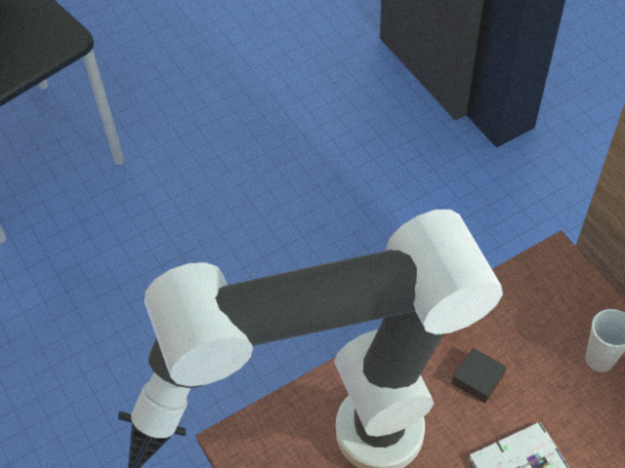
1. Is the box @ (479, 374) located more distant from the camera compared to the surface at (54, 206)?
No.
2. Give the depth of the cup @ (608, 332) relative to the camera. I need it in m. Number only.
1.65
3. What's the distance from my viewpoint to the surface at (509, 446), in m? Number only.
1.58
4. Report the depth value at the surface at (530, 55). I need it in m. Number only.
2.51
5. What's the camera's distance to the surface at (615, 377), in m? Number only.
1.65
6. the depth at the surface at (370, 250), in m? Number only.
2.60
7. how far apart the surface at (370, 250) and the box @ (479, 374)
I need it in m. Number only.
0.99
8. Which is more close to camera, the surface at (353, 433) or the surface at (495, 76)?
surface at (353, 433)
